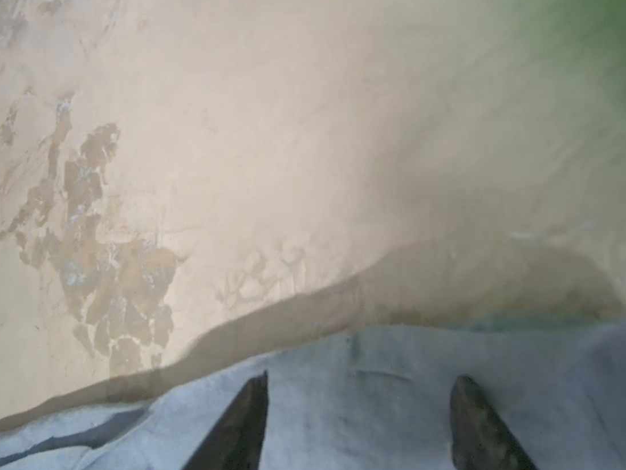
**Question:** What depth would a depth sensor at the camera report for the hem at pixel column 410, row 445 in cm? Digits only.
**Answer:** 12.7

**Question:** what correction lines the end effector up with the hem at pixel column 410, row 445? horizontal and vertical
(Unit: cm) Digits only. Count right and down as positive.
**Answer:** (1.8, 4.2)

